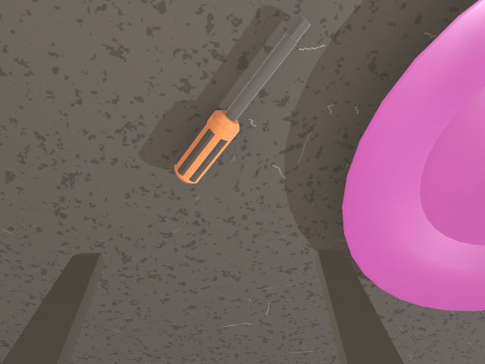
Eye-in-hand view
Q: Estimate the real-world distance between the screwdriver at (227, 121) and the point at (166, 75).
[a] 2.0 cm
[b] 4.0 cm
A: b
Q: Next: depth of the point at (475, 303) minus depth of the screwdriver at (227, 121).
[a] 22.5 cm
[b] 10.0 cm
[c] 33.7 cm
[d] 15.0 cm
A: b
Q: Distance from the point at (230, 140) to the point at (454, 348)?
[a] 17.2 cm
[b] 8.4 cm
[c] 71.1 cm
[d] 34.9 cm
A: d
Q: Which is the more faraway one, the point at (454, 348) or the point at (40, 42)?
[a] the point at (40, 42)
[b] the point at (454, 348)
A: b
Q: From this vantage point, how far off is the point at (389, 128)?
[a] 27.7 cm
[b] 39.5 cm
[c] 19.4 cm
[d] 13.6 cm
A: c
